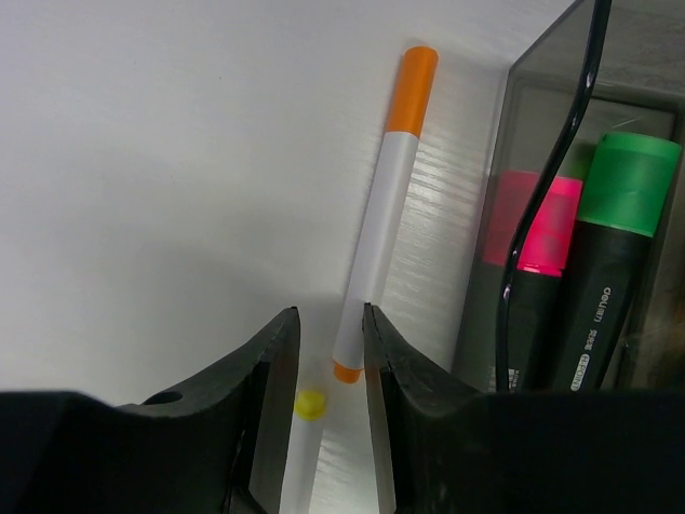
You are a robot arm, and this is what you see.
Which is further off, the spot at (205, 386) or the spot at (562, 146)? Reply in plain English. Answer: The spot at (562, 146) is the farther one.
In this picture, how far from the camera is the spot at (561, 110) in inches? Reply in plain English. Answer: Maybe 5.8 in.
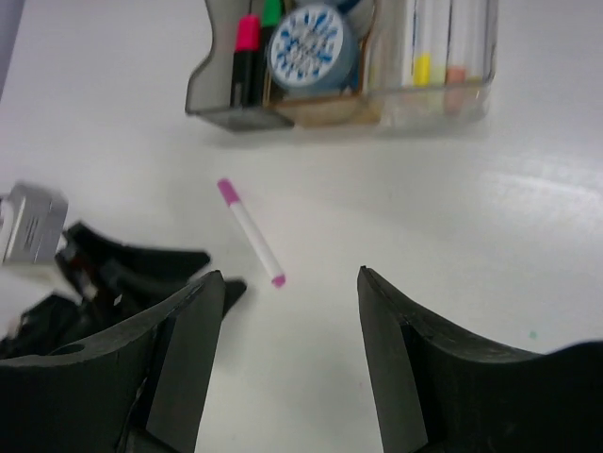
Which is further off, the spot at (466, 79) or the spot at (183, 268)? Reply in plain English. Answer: The spot at (183, 268) is the farther one.
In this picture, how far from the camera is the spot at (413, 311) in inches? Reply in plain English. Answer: Maybe 3.8 in.
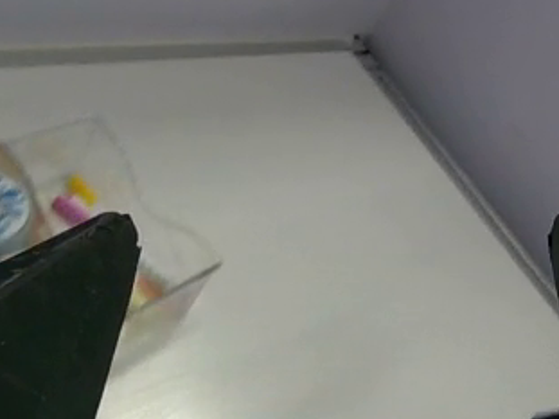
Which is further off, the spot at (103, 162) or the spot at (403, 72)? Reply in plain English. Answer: The spot at (403, 72) is the farther one.
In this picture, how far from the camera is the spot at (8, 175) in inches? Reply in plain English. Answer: Maybe 19.4 in.
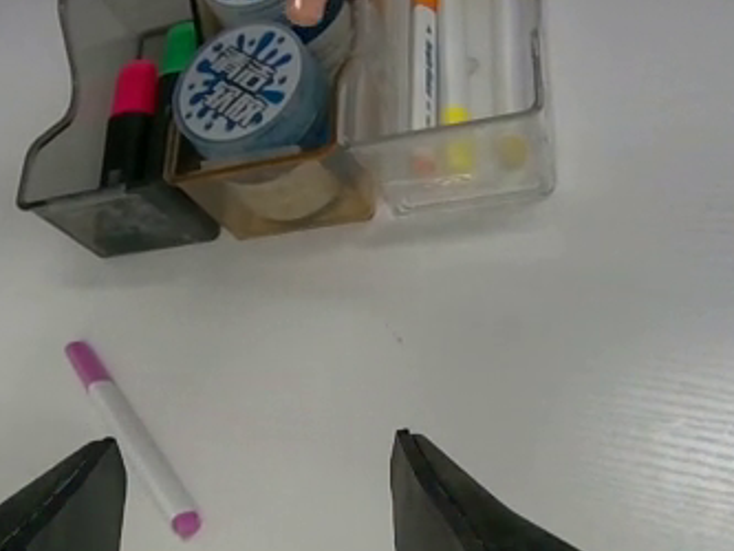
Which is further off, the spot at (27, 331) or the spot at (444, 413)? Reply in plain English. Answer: The spot at (27, 331) is the farther one.
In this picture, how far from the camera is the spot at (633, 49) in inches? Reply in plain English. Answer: Maybe 16.0 in.
